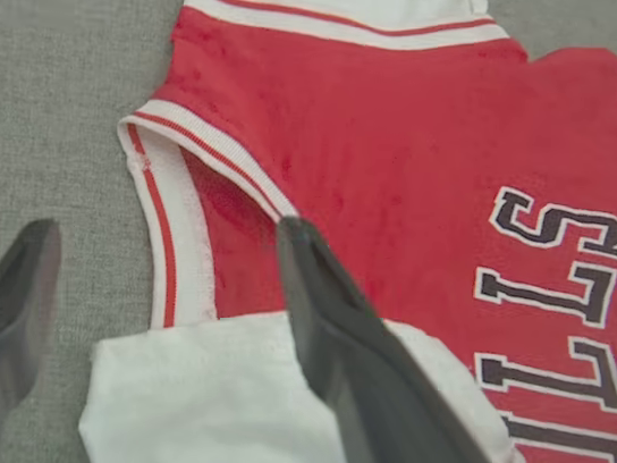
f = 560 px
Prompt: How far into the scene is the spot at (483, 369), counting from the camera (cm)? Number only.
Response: 23.0

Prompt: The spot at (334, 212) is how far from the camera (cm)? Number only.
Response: 22.6

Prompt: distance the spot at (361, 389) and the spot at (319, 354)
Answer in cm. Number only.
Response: 1.2

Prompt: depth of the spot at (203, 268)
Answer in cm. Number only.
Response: 19.7

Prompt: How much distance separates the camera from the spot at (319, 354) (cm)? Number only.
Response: 8.8

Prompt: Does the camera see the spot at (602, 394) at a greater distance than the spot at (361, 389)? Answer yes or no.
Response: yes

